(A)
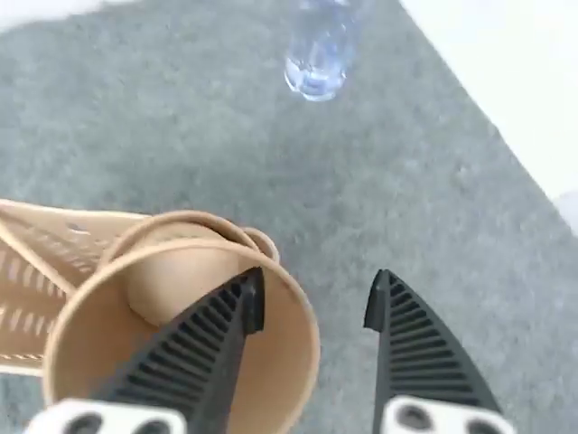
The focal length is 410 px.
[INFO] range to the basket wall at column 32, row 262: 22 cm.
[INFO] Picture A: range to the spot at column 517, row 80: 43 cm.
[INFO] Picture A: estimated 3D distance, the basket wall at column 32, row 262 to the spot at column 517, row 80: 47 cm.
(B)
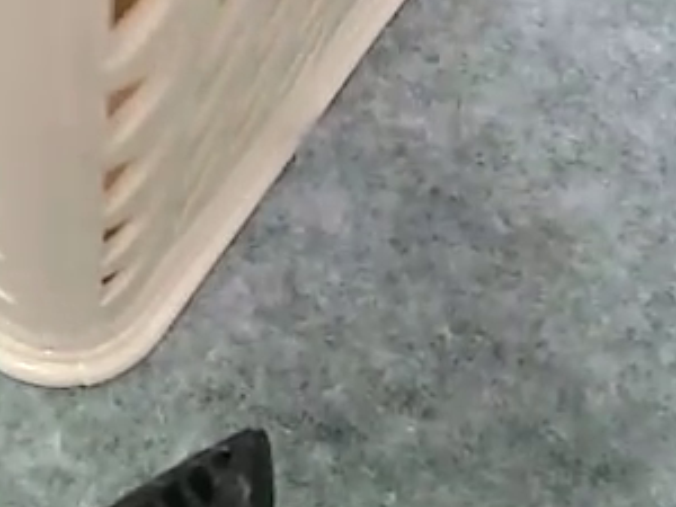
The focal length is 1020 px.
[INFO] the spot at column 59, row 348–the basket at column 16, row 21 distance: 8 cm.
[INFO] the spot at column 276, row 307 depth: 17 cm.
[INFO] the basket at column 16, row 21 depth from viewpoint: 8 cm.
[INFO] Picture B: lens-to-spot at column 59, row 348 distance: 15 cm.
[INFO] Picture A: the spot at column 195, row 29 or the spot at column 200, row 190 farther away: The spot at column 195, row 29.
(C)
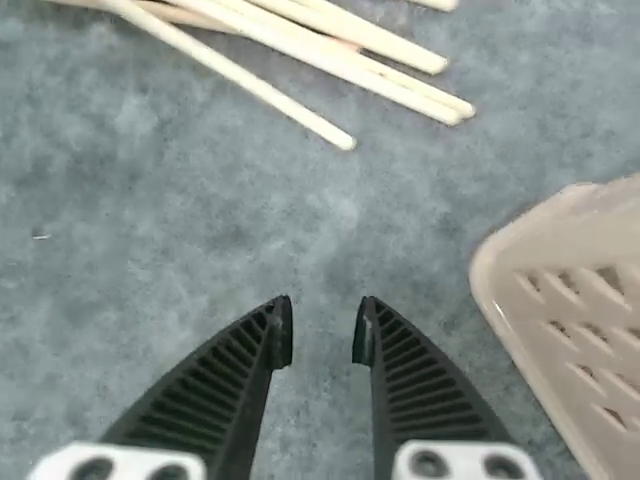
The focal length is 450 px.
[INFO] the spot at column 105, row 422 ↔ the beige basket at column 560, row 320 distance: 15 cm.
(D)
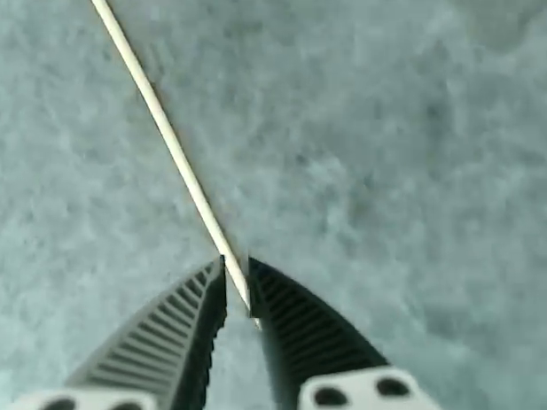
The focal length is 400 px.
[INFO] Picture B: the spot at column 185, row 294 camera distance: 16 cm.
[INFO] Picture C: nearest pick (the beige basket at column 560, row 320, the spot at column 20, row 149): The beige basket at column 560, row 320.
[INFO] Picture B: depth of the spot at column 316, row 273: 17 cm.
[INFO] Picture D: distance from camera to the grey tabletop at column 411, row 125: 16 cm.
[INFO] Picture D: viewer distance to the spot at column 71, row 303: 22 cm.
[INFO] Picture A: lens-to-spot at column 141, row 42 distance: 43 cm.
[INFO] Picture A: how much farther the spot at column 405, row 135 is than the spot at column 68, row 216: 22 cm.
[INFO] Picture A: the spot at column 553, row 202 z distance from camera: 43 cm.
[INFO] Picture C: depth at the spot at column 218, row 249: 16 cm.
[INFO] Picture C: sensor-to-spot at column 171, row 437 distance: 8 cm.
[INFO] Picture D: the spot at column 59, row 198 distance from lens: 20 cm.
